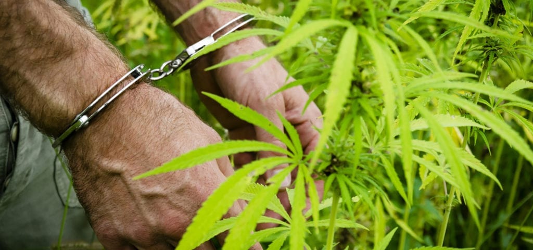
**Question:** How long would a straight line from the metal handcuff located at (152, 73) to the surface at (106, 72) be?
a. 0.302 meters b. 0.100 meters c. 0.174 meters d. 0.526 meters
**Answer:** b

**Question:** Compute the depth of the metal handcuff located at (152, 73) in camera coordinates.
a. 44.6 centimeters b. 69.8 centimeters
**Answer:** b

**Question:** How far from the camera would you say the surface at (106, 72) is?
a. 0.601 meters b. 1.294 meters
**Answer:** a

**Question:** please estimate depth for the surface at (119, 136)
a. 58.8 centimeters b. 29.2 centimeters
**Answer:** a

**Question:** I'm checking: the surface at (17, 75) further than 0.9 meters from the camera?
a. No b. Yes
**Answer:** a

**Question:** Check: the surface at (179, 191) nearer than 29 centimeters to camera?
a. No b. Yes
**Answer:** a

